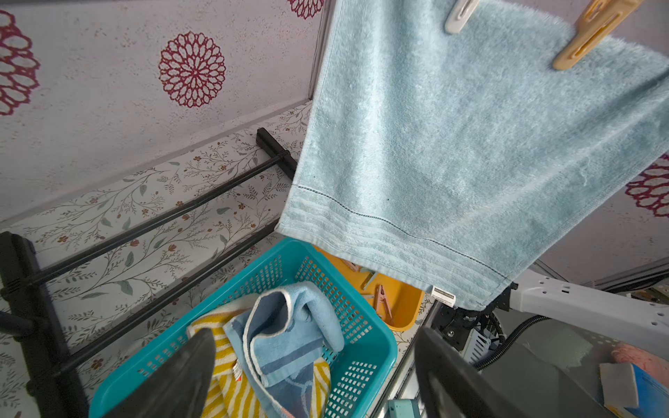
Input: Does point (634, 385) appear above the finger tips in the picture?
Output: no
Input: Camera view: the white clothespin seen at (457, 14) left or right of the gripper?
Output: right
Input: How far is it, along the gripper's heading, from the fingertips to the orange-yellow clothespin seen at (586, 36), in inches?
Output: about 5.1 in
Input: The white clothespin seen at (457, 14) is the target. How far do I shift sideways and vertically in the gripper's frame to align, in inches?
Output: right 4.0 in; up 5.1 in
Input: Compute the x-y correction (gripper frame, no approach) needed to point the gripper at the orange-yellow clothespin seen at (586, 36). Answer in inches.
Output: right 7.2 in; up 4.4 in
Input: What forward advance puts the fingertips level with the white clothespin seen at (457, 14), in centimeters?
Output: about 14.9 cm
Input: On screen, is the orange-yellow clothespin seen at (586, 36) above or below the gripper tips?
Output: above
